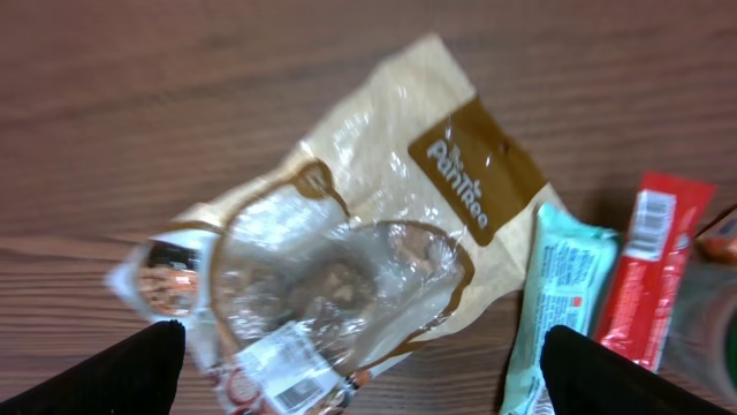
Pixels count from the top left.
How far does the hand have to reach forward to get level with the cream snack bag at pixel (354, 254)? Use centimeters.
10.3 cm
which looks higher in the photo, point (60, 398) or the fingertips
the fingertips
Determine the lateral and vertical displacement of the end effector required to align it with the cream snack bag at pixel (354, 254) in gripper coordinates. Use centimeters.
0.7 cm left, then 3.8 cm down
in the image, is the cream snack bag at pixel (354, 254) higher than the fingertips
yes
